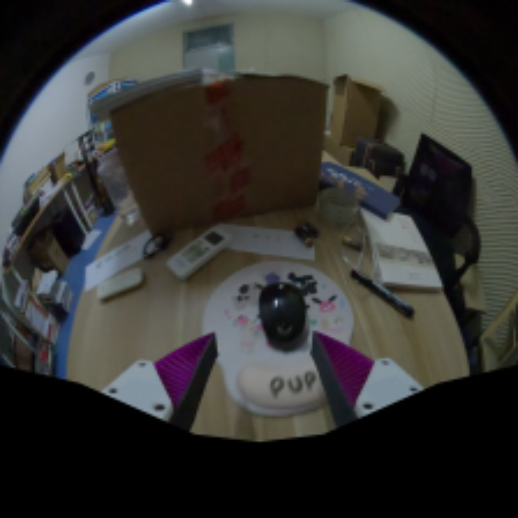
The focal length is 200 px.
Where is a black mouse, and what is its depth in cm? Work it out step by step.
Location: (280, 304)
Edge pixels: (260, 316), (304, 316)
Apparent size = 304 - 260 = 44 px
Actual size ≈ 5.8 cm
Distance = focal length · actual size / apparent size = 200 · 5.8 / 44 = 26.4 cm
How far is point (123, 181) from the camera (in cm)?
40.1
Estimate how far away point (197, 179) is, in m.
0.363
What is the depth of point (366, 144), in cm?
130.7
